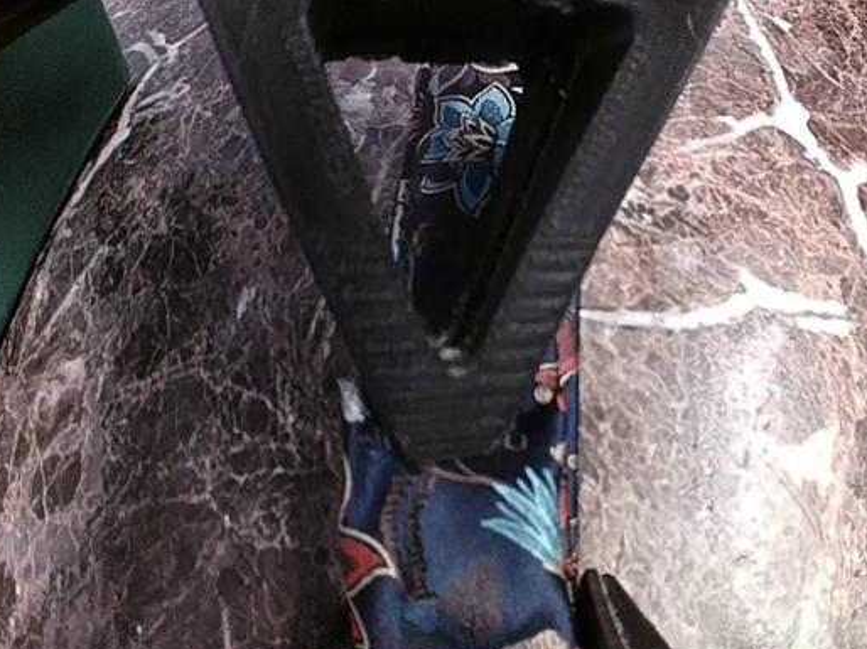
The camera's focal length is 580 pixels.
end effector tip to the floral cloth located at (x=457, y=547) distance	2.1 cm
